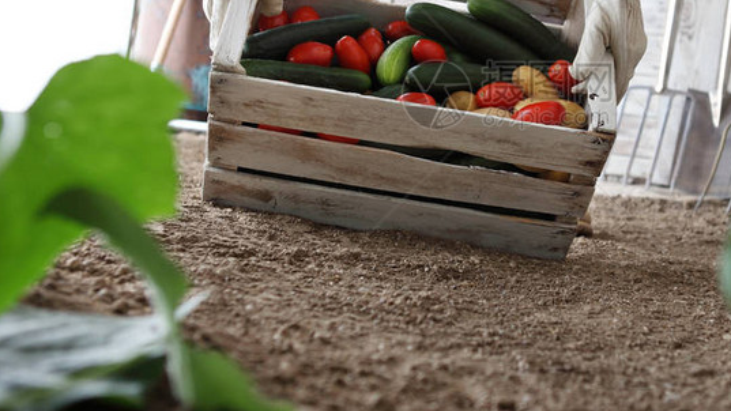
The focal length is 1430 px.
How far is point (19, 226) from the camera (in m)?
1.02
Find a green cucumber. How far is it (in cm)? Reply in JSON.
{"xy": [467, 34], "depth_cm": 184.5}
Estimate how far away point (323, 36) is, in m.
1.84
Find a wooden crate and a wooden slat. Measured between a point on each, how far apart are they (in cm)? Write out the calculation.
Wooden crate: at (399, 124), depth: about 161.3 cm
Wooden slat: at (404, 124), depth: about 161.3 cm
Offset in the image plane: about 0.6 cm
Depth offset = 161.3 - 161.3 = 0.0 cm
Total distance = sqrt(offset in the image plane^2 + depth offset^2) = sqrt(0.6^2 + 0.0^2) = 0.6 cm
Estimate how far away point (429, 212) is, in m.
1.67
